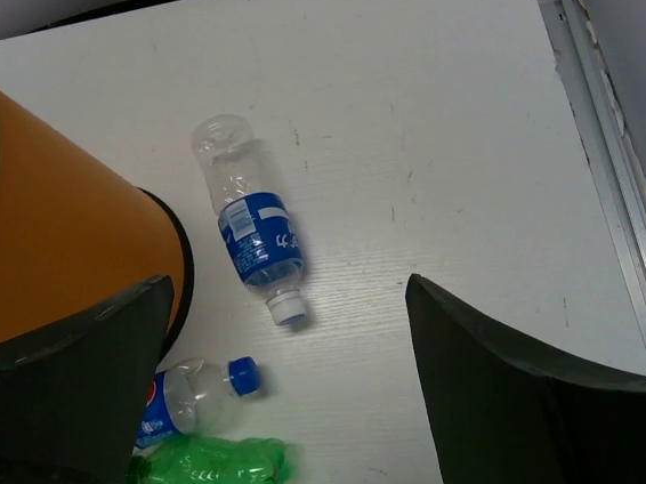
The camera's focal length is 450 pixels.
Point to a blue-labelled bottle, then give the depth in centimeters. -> 252,235, 39 cm
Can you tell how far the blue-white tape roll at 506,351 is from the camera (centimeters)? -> Not in view
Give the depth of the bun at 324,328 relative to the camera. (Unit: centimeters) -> No bun in this image
